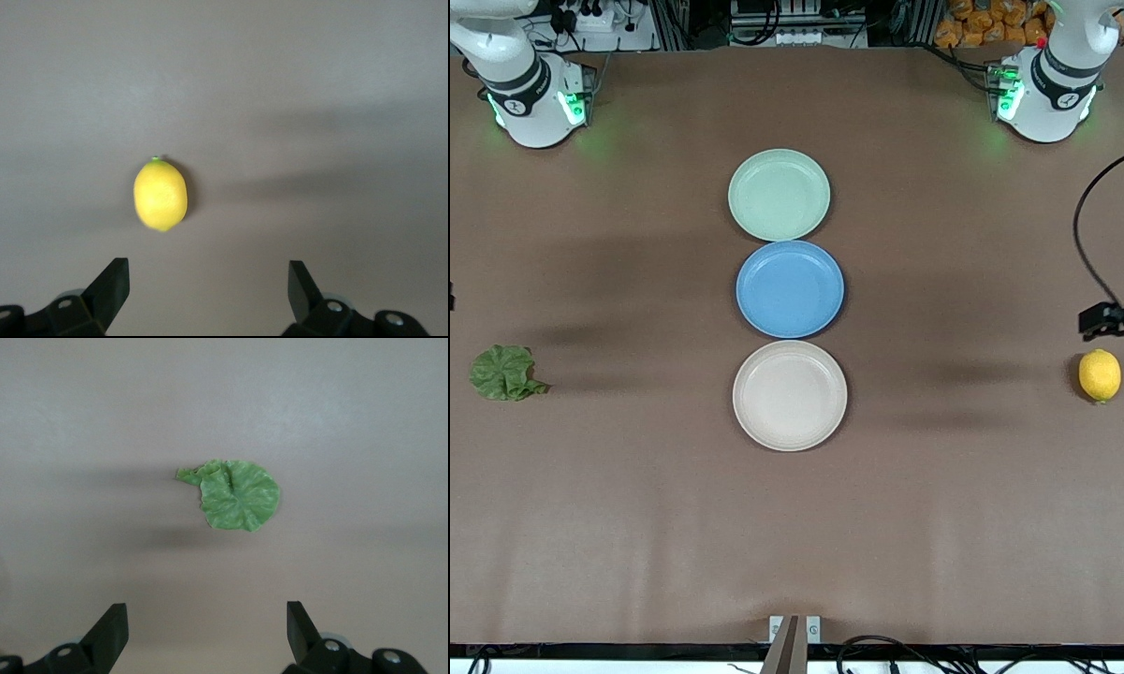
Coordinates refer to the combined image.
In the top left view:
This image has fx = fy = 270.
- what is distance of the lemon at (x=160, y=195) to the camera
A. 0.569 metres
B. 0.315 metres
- B
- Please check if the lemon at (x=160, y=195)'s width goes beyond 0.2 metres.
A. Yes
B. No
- B
